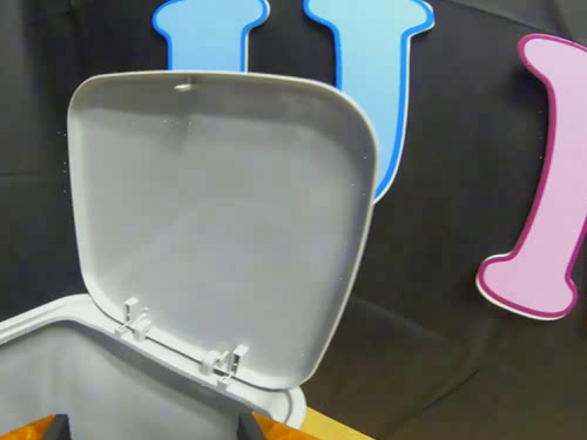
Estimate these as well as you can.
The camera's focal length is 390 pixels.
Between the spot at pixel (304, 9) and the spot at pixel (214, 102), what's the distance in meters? Roughly 0.255 metres in a straight line.
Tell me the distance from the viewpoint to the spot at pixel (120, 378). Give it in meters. I'd estimate 0.269 metres.
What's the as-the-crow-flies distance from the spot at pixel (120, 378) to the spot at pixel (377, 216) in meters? My estimate is 0.315 metres.
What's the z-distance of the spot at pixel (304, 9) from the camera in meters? 0.351 metres, roughly.
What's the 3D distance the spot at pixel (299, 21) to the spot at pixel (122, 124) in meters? About 0.260 metres.
